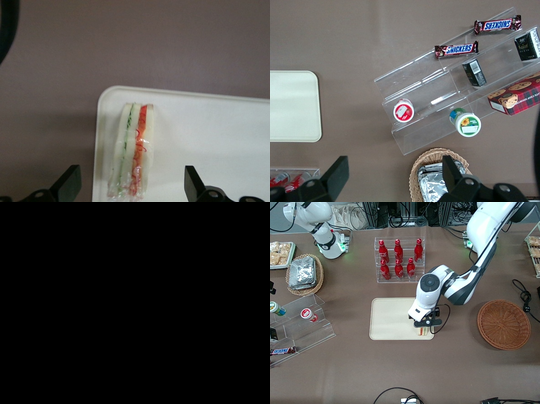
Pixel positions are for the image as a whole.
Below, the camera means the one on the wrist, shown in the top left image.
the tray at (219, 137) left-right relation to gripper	right
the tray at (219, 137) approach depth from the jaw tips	146 mm
